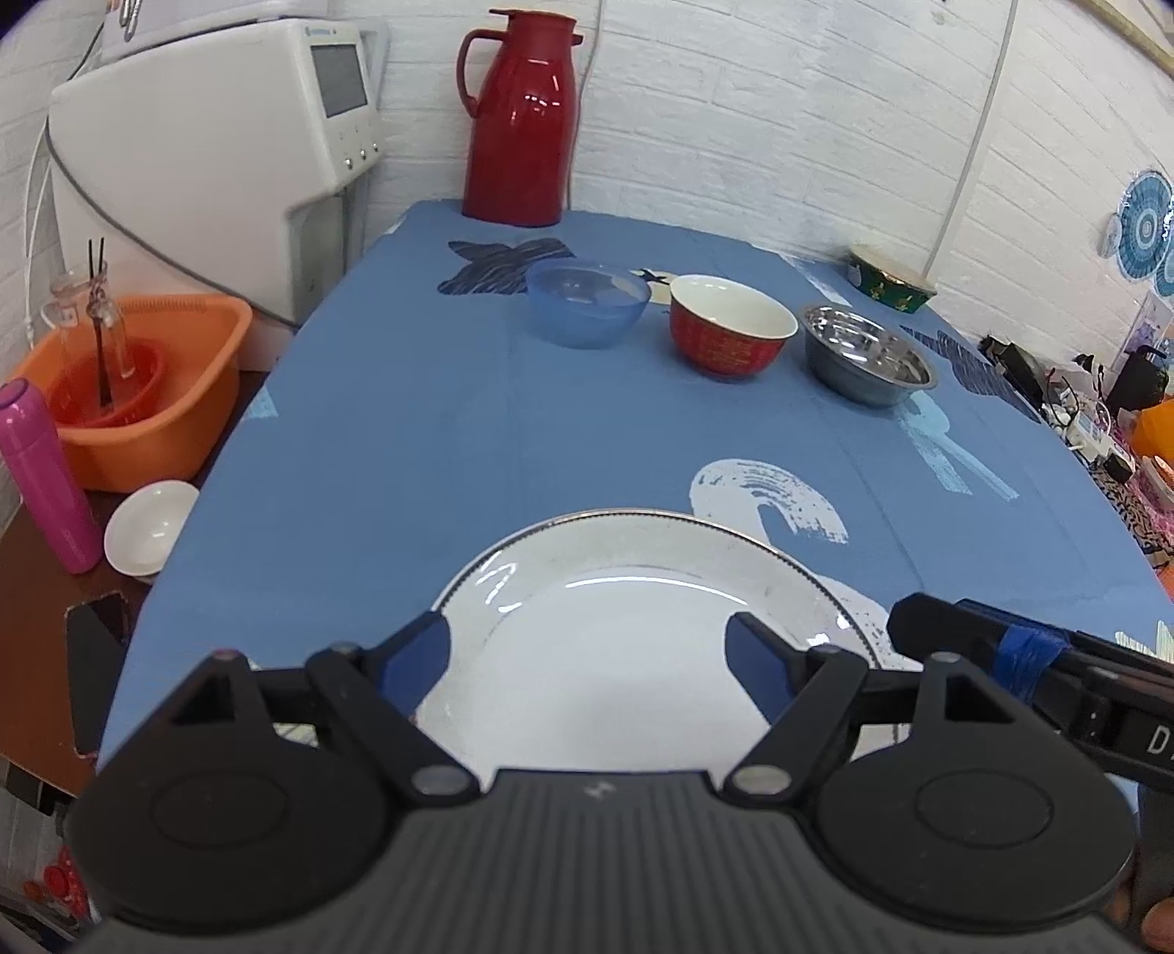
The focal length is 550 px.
If this photo were rotated 360 degrees, which side would the white ceramic bowl @ 144,528 be on, left or right?
left
With the camera turning leftward, would whatever is at the centre of the current view leave the shot earlier or later than the white ceramic bowl @ 144,528?
earlier
